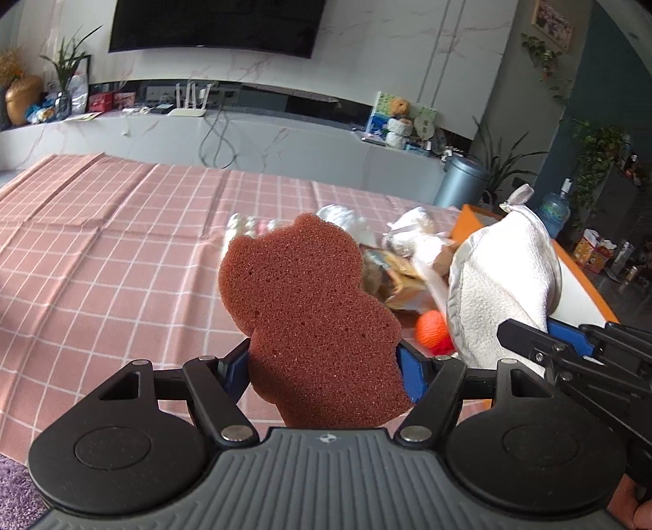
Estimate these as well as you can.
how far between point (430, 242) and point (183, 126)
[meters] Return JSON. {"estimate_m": 1.458}
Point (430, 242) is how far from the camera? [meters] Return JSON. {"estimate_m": 0.395}
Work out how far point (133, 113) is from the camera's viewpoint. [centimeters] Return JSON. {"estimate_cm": 126.8}
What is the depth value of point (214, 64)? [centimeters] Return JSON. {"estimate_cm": 133.5}
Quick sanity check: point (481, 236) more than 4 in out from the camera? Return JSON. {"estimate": true}
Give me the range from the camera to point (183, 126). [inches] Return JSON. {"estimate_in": 51.8}
